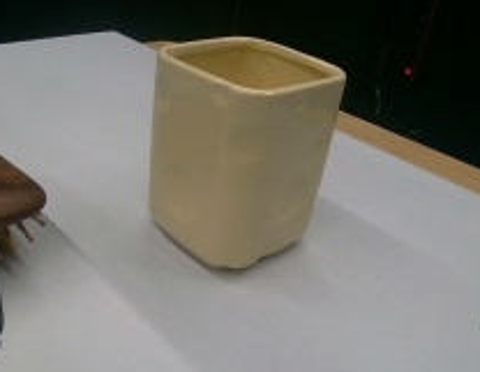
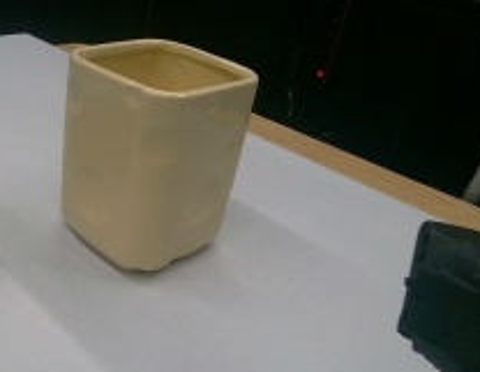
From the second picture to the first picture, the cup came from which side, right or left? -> left
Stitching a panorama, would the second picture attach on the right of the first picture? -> yes
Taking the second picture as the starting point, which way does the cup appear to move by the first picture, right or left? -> right
